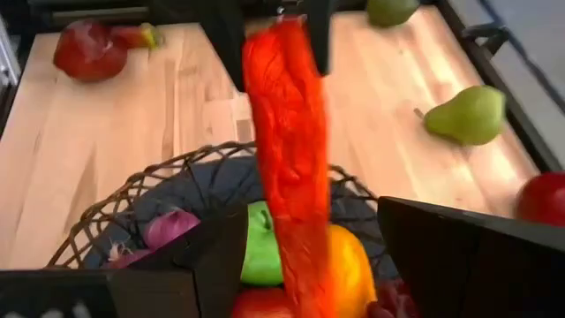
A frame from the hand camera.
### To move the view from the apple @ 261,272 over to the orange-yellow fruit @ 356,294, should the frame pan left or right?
right

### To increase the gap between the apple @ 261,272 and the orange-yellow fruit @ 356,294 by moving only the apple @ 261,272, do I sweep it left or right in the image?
left

